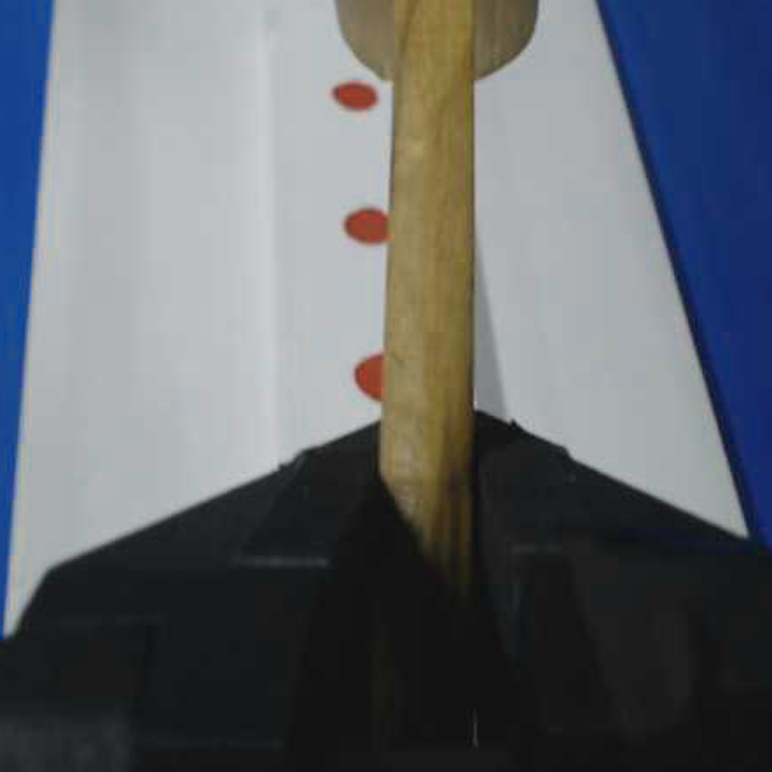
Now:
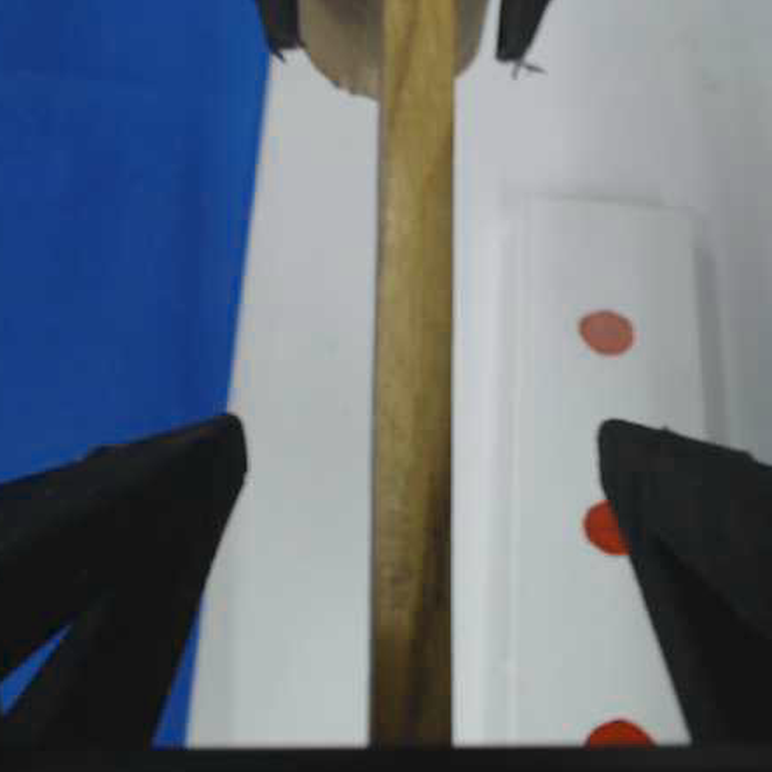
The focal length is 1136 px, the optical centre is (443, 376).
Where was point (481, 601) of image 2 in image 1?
[268, 302]
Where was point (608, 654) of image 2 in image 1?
[368, 312]
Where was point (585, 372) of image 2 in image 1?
[339, 122]
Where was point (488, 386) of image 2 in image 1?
[266, 157]
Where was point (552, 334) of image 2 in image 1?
[311, 99]
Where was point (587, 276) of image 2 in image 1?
[338, 60]
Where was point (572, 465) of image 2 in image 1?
[331, 186]
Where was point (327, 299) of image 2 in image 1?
[127, 107]
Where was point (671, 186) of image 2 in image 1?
hidden
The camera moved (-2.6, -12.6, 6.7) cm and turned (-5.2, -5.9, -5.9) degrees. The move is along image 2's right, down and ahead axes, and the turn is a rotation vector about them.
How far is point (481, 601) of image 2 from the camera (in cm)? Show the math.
Match in image 1: (268, 302)
Lens distortion: small
With the camera's turn undone = (268, 302) rotated by (5.2, 5.9, 5.9) degrees = (399, 187)
Parallax in y = 187 - 601 = -414 px
Pixels from centre = 187 - 376 = -189 px
Depth = (focal length * move down - pixels from centre * move ahead) / parallax = (1136 * (-12.6) - (-189) * 6.7) / (-414) = (-14313.6 - (-1266.3)) / (-414) = -13047.3 / (-414) = 31.5 cm
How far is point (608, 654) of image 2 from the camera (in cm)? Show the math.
Match in image 1: (368, 312)
Lens distortion: small
With the camera's turn undone = (368, 312) rotated by (5.2, 5.9, 5.9) degrees = (497, 207)
Parallax in y = 207 - 654 = -447 px
Pixels from centre = 207 - 376 = -169 px
Depth = (focal length * move down - pixels from centre * move ahead) / parallax = (1136 * (-12.6) - (-169) * 6.7) / (-447) = (-14313.6 - (-1132.3)) / (-447) = -13181.3 / (-447) = 29.5 cm
